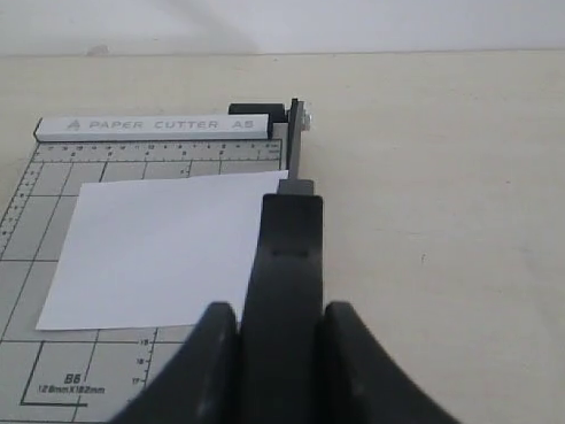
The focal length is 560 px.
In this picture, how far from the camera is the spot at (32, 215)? 353 millimeters
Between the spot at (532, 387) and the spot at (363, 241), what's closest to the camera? the spot at (532, 387)
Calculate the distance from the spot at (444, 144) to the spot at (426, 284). 126 millimeters
